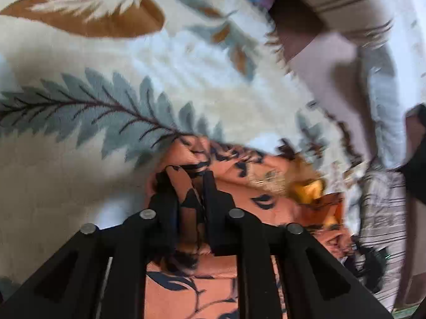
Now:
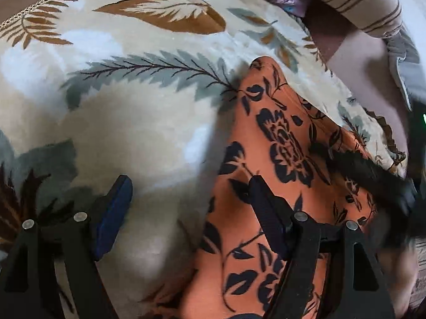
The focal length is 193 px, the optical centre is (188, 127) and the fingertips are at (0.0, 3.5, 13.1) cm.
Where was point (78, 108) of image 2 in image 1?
out of view
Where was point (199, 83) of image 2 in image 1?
[108, 129]
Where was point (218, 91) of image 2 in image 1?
[137, 134]
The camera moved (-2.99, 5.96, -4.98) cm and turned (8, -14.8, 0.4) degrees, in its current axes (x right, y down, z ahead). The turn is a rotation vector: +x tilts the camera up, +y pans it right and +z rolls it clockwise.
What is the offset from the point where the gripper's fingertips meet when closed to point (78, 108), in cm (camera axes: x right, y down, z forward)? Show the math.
Same point in image 1: out of view, so can't triangulate
Depth ≈ 13.3 cm
Right of the camera ≈ -8.7 cm
Down from the camera ≈ -1.5 cm
From the fingertips = (right, down, depth) - fingertips = (-8.7, -1.5, 13.3) - (0.0, 3.5, 13.1) = (-8.7, -5.0, 0.2) cm
Would the fingertips close on that exact spot? no
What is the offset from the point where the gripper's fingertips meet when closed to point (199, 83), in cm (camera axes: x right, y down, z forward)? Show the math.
Same point in image 1: (108, 129)
Lens distortion: small
Corrected for the turn = (108, 129) rotated by (-8, 14.8, -0.4) degrees = (161, 156)
Disparity in y = 156 - 83 = 73 px
Pixels from centre = 156 - 127 = 29 px
Depth = (focal length * move down - pixels from centre * move ahead) / disparity = (193 * 5.96 - 29 * (-4.98)) / 73 = (1150.28 - (-144.42)) / 73 = 1294.7 / 73 = 17.7 cm
Right of the camera = (x - centre x) * depth / focal length = (199 - 188) * 17.7 / 193 = 1.0 cm
Down from the camera = (y - centre y) * depth / focal length = (83 - 127) * 17.7 / 193 = -4.0 cm
From the fingertips = (right, down, depth) - fingertips = (1.0, -4.0, 17.7) - (0.0, 3.5, 13.1) = (1.0, -7.5, 4.6) cm
Would the fingertips close on that exact spot? no
